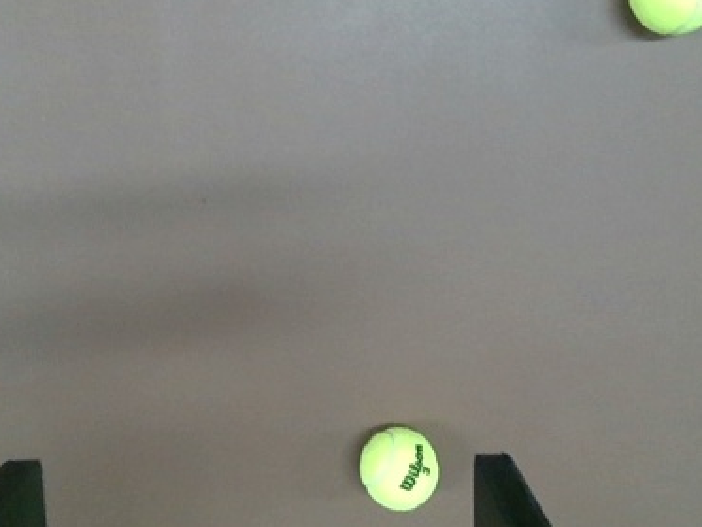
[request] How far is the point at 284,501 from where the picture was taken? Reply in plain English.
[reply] The depth is 70.5 cm.
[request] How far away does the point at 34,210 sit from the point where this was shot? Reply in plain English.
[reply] 62.1 cm from the camera.
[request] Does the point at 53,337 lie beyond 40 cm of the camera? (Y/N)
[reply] Y
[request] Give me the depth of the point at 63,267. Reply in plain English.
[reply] I'd say 63.6 cm.
